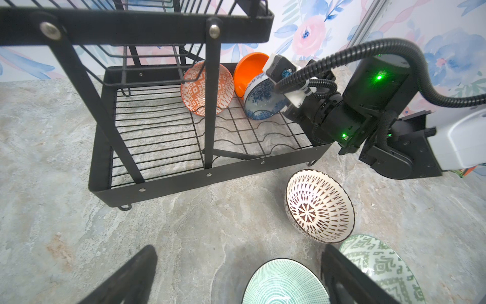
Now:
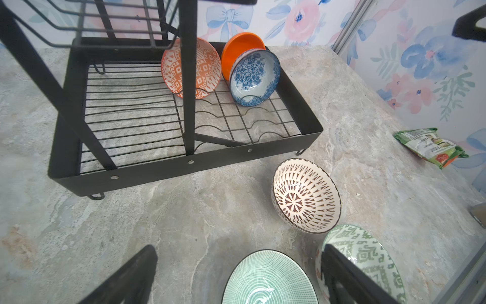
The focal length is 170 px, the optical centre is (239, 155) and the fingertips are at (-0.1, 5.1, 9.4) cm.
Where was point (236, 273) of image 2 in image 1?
[253, 281]
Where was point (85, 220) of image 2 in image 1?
[115, 229]
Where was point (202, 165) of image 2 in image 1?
[219, 177]
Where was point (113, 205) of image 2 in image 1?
[139, 215]
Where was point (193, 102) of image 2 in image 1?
[214, 121]
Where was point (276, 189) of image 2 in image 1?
[289, 200]
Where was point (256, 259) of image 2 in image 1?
[272, 268]
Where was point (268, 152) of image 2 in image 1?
[281, 164]
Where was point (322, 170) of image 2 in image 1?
[334, 181]
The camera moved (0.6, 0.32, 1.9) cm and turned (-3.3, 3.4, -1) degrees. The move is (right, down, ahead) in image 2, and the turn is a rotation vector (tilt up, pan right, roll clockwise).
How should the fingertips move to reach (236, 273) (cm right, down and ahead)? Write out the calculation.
In image 1: (253, 281)
Lens distortion: small
Corrected for the turn = (253, 281) rotated by (3.3, -3.4, 1) degrees = (241, 266)
Disparity in y = 266 − 273 = -7 px, too small to triangulate
Depth ≈ 19.7 cm
Right of the camera ≈ -0.3 cm
Down from the camera ≈ 12.7 cm
Offset = (right, down, depth) − fingertips = (-0.3, 12.7, 19.7) − (-0.1, 5.1, 9.4) = (-0.2, 7.6, 10.3) cm
Would the fingertips close on that exact spot? no
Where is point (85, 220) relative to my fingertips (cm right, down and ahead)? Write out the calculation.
In image 1: (115, 229)
Lens distortion: small
Corrected for the turn = (115, 229) rotated by (3.3, -3.4, 1) degrees = (101, 218)
Disparity in x = 101 − 85 = 16 px
Pixels from centre = 101 − 239 = -138 px
Depth = (focal length × move right − pixels from centre × move ahead) ÷ disparity = (170 × 0.6 − (-138) × 1.9) ÷ 16 = (102 − (-262.2)) ÷ 16 = 364.2 ÷ 16 = 22.8 cm
Right of the camera ≈ -20.7 cm
Down from the camera ≈ 8.1 cm
Offset = (right, down, depth) − fingertips = (-20.7, 8.1, 22.8) − (-0.1, 5.1, 9.4) = (-20.6, 3.0, 13.4) cm
Would the fingertips close on that exact spot? no
